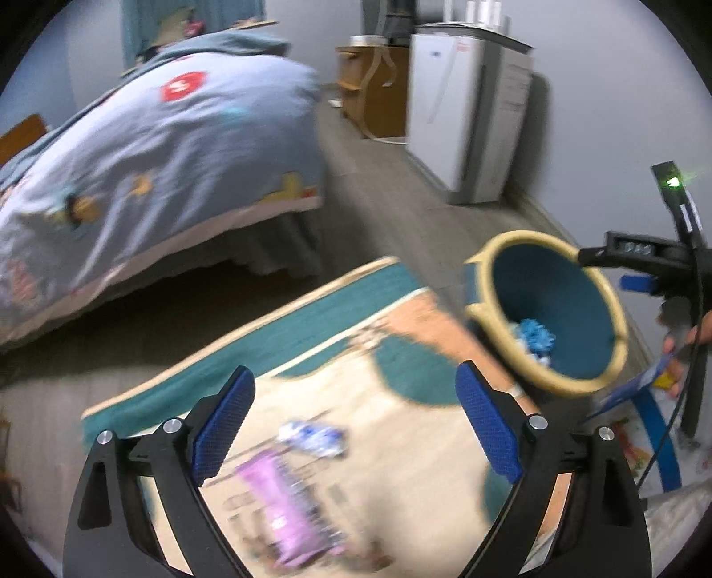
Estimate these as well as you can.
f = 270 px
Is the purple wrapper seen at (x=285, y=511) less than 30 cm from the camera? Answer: Yes
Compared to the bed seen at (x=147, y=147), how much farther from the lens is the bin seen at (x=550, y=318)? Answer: 15.5 cm
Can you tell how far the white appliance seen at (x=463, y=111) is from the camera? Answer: 59.7 cm
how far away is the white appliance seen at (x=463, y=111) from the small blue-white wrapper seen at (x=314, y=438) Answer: 81.3 cm
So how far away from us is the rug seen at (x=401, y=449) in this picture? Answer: 22.2 cm
